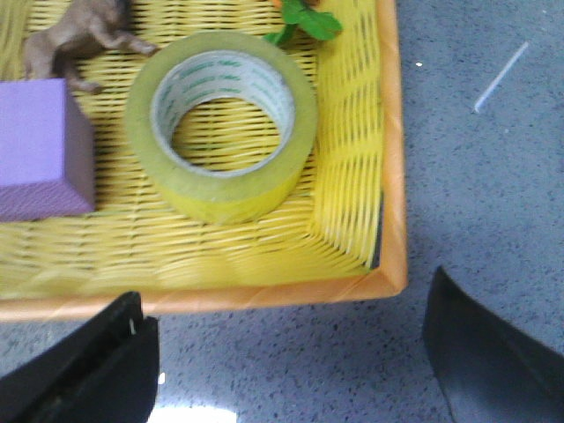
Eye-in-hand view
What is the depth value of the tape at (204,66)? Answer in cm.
Approx. 27.5 cm.
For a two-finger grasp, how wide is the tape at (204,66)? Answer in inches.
Approx. 4.4 in.
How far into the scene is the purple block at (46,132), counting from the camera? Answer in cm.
Approx. 23.4 cm.
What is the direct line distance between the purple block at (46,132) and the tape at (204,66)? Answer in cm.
Approx. 10.0 cm.
